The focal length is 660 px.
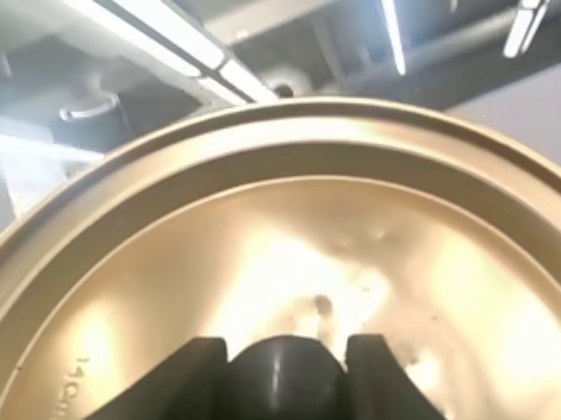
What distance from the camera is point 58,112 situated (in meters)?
3.428

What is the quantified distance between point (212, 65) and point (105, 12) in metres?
0.689

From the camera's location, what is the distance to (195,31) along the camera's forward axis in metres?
2.634

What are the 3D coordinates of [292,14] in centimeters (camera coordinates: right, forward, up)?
(6.0, 311.3, 92.7)

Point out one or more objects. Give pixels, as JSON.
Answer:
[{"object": "gold lid", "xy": [483, 300]}]

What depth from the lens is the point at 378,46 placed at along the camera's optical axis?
147.20 inches

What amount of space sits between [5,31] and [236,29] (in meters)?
1.049

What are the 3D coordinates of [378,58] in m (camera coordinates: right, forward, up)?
(0.590, 3.890, 0.909)

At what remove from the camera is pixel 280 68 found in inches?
144.68

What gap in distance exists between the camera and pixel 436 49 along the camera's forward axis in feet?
12.990

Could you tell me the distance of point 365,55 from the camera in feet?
12.441

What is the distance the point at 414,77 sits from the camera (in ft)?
13.397

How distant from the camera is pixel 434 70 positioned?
406.2 centimetres

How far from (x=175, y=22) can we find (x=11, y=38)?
0.583 meters
